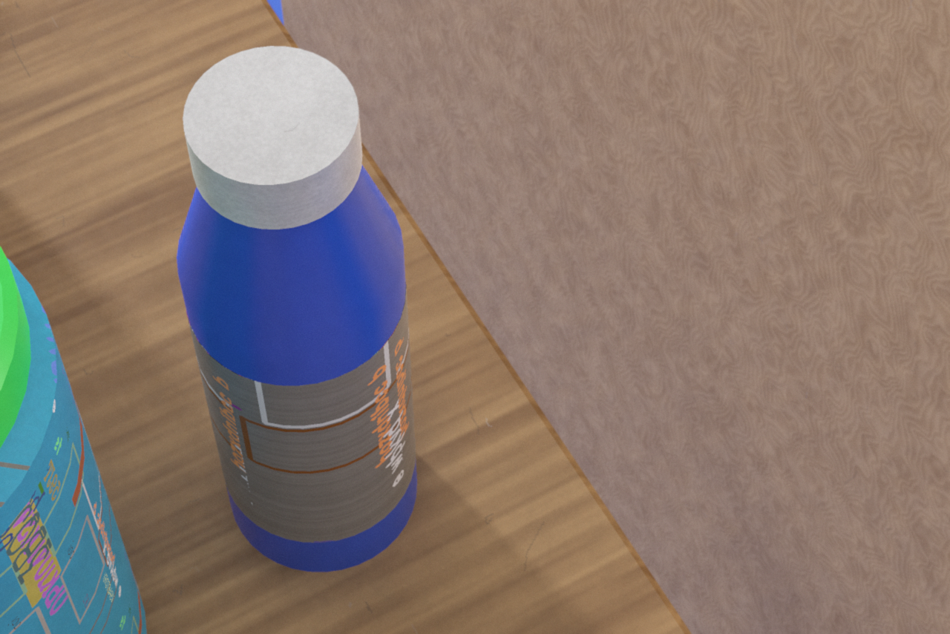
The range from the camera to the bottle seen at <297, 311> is 36.8cm.
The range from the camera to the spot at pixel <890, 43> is 73.7cm.
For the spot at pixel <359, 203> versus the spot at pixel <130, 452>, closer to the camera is the spot at pixel <359, 203>.
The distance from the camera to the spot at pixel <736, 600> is 115.6cm.
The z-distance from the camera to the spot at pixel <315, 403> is 39.1cm.
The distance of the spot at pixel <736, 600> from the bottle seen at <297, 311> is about 82.5cm.
